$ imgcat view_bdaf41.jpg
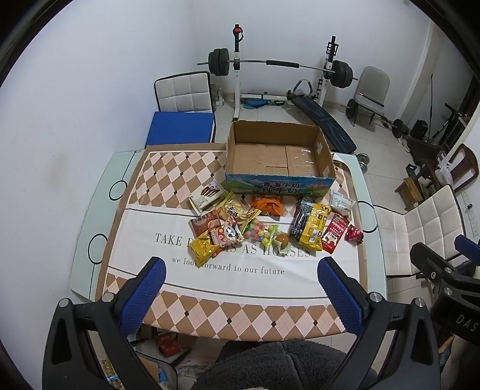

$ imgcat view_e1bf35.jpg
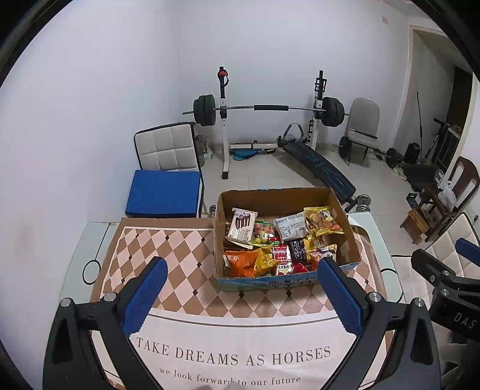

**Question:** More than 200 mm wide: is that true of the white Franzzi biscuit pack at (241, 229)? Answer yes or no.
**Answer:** No.

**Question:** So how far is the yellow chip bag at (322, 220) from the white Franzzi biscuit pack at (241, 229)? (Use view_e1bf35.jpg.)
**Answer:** ~224 mm

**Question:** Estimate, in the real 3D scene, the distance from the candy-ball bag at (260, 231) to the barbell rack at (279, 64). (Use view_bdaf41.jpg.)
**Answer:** About 1807 mm, straight-line.

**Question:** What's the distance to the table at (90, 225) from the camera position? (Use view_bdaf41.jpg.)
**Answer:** Its depth is about 566 mm.

